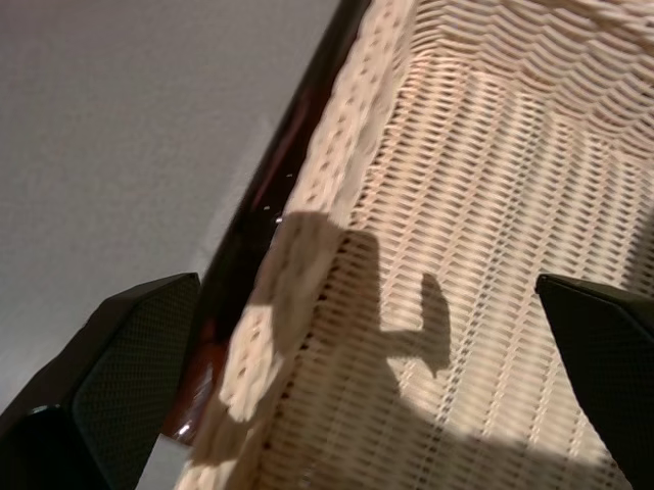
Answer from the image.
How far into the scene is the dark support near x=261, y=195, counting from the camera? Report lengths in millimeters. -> It's about 199 mm away.
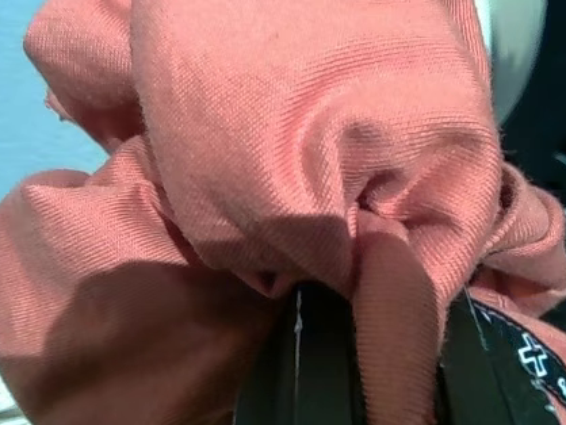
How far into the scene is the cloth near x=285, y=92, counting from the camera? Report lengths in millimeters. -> It's about 90 mm away.
